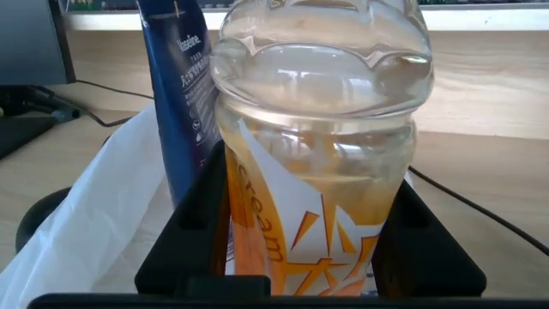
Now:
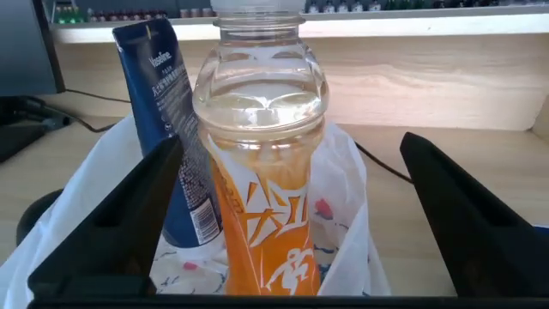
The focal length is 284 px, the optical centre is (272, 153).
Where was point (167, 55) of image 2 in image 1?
[196, 39]
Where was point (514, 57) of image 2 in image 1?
out of view
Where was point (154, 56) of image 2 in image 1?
[182, 38]
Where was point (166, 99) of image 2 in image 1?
[195, 92]
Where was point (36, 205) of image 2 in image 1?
[40, 205]
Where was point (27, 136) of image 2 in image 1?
[35, 128]
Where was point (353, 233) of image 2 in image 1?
hidden
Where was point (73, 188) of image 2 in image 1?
[79, 192]
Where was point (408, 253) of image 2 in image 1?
hidden
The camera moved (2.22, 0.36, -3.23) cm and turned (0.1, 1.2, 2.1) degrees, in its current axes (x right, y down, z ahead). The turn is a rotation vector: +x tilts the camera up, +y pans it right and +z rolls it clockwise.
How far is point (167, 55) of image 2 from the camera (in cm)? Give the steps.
In image 1: (196, 39)
Lens distortion: small
Corrected for the turn = (196, 39) rotated by (-0.1, -1.2, -2.1) degrees = (185, 42)
Parallax in x = 185 - 167 = 18 px
Pixels from centre = 185 - 272 = -87 px
Depth = (focal length · move right - pixels from centre · move ahead) / parallax = (284 · 2.22 - (-87) · (-3.23)) / 18 = (630.48 - 281.01) / 18 = 349.47 / 18 = 19.4 cm
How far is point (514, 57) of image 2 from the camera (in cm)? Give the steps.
In image 1: out of view, so can't triangulate
Depth by eye ≈ 40.2 cm
